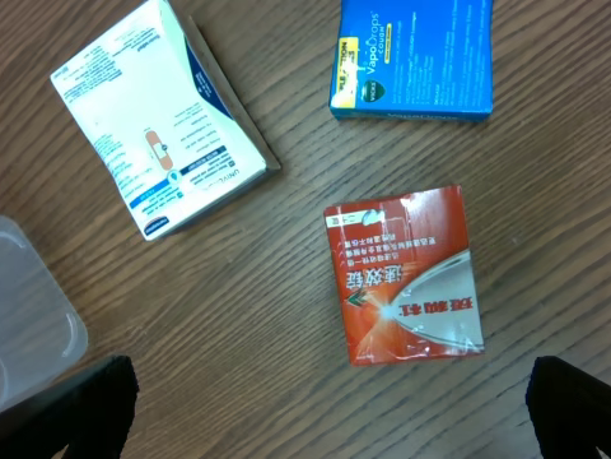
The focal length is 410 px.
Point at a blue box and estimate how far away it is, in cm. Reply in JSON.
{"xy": [413, 56], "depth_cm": 20.4}
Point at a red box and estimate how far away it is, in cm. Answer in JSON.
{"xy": [399, 236], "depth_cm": 21.3}
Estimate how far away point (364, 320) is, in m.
0.218
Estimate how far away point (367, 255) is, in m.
0.216
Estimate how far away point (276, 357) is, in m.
0.259
